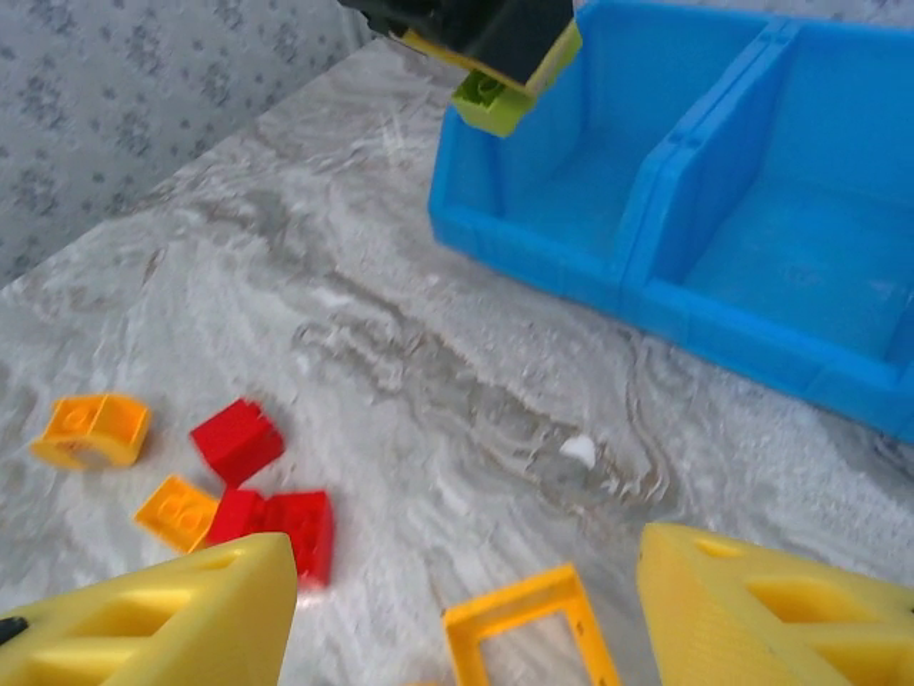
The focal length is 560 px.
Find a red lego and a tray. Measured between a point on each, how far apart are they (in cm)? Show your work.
Red lego: pixel (239, 440), depth ≈ 32.4 cm
Tray: pixel (627, 272), depth ≈ 32.0 cm
Gap across the image ≈ 24.5 cm
Depth gap = 32.4 - 32.0 = 0.4 cm
Total distance = sqrt(gap across the image^2 + depth gap^2) = sqrt(24.5^2 + 0.4^2) = 24.5 cm
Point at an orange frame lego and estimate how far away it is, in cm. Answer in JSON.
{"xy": [531, 638], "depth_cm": 26.4}
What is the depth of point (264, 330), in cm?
42.2
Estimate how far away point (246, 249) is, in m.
0.492
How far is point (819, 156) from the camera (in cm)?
41.7
